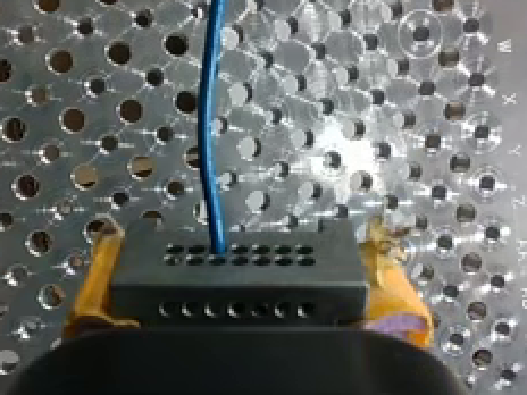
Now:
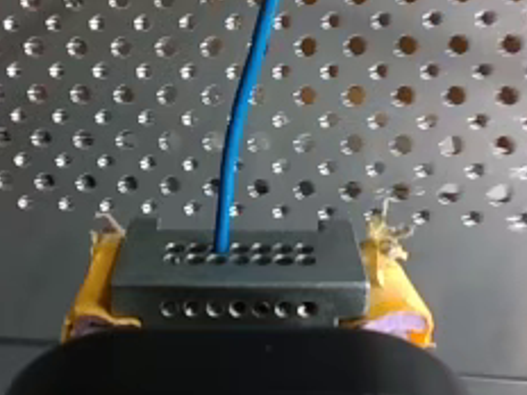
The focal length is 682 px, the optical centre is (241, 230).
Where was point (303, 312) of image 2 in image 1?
moved
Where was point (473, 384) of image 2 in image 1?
out of view
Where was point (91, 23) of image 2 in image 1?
out of view
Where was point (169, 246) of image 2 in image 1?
on the gripper
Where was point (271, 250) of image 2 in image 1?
on the gripper
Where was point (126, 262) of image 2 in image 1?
on the gripper
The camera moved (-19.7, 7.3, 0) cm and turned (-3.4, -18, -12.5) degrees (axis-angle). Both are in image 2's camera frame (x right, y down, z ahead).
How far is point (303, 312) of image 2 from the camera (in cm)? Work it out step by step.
In image 1: it moved, so can't triangulate
Estimated depth ≈ 11.3 cm
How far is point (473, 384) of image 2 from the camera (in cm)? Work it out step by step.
In image 1: out of view, so can't triangulate
Estimated depth ≈ 31.7 cm
